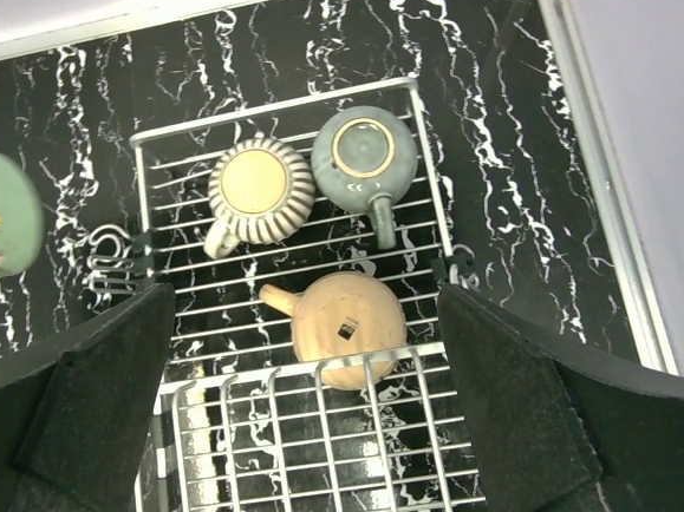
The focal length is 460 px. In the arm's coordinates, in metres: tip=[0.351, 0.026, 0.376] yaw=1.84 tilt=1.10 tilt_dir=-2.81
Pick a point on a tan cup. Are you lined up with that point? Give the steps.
Tan cup: at (346, 314)
Going straight down, the gripper lands at: (346, 320)
Gap right in the picture ~ 0.000 m
Gap up in the picture ~ 0.005 m
Picture right, in the arm's axes = (cos(yaw), sin(yaw)) = (cos(1.84), sin(1.84)) = (-0.266, 0.964)
Picture up, in the arm's axes = (-sin(yaw), cos(yaw)) = (-0.964, -0.266)
Move = gap right * picture right + gap up * picture up = 0.000 * (-0.266, 0.964) + 0.005 * (-0.964, -0.266) = (-0.005, -0.001) m
Goal = tip + move = (0.351, 0.026) + (-0.005, -0.001) = (0.346, 0.025) m
Length of the move = sqrt((-0.005)**2 + (-0.001)**2) = 0.005 m
Lined up (within 0.02 m)? 0.005 < 0.02, so yes
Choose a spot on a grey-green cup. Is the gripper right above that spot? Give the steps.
Grey-green cup: at (365, 149)
Going straight down, the gripper lands at: (346, 320)
Gap right in the picture ~ 0.021 m
Gap up in the picture ~ 0.144 m
Picture right, in the arm's axes = (cos(yaw), sin(yaw)) = (cos(1.84), sin(1.84)) = (-0.266, 0.964)
Picture up, in the arm's axes = (-sin(yaw), cos(yaw)) = (-0.964, -0.266)
Move = gap right * picture right + gap up * picture up = 0.021 * (-0.266, 0.964) + 0.144 * (-0.964, -0.266) = (-0.144, -0.018) m
Goal = tip + move = (0.351, 0.026) + (-0.144, -0.018) = (0.207, 0.008) m
Length of the move = sqrt((-0.144)**2 + (-0.018)**2) = 0.145 m
Lined up (within 0.02 m)? 0.145 >= 0.02, so no
